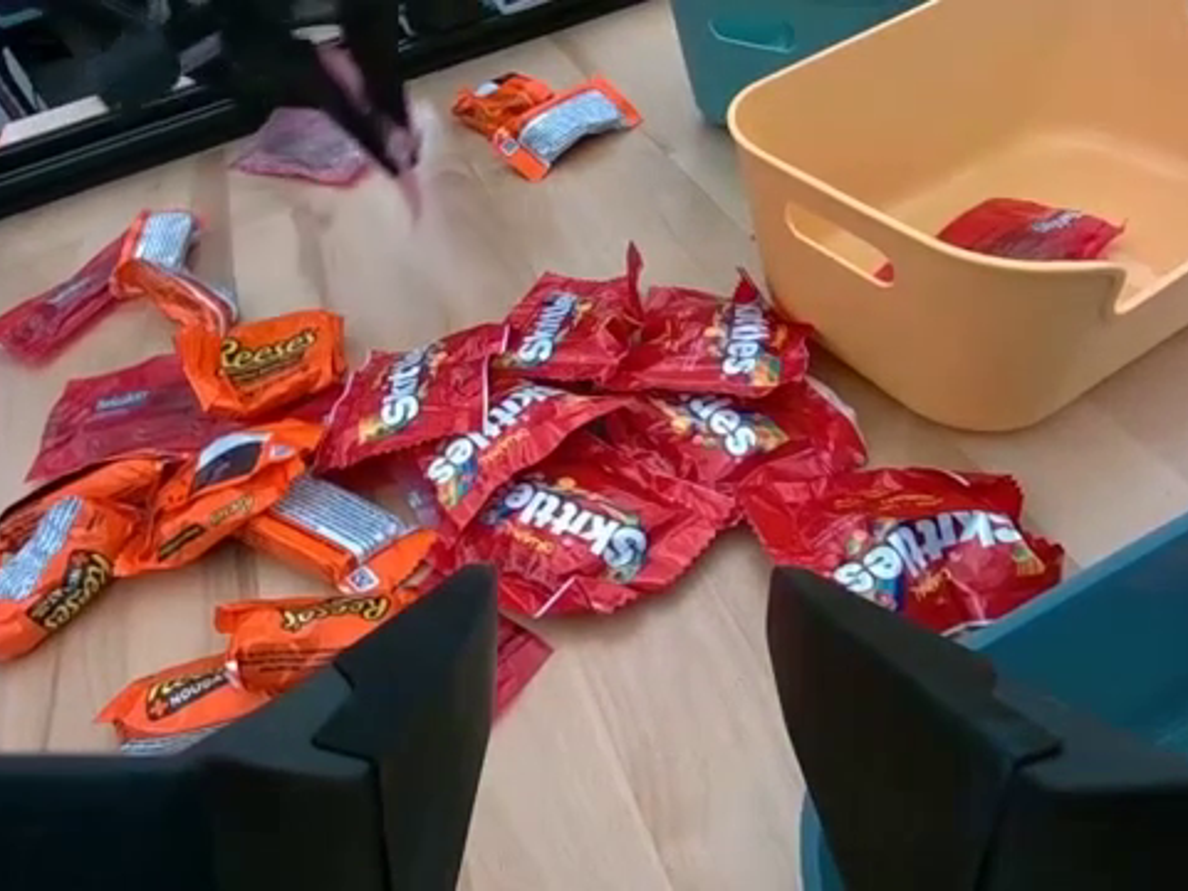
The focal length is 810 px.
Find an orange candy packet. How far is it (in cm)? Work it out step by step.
Pixel: (256, 367)
Edges: (188, 376), (342, 354)
Span in the image = √((342 − 188)² + (376 − 354)²) = 156 px
Real span ≈ 6.1 cm
Depth = focal length × real span ÷ span in the image = 810 × 6.1 ÷ 156 = 31.7 cm
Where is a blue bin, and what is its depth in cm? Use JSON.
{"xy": [1181, 642], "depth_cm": 17.0}
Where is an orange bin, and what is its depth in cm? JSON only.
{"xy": [1110, 110], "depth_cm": 34.1}
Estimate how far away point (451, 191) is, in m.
0.442
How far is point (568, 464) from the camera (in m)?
0.272
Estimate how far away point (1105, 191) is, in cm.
33.0
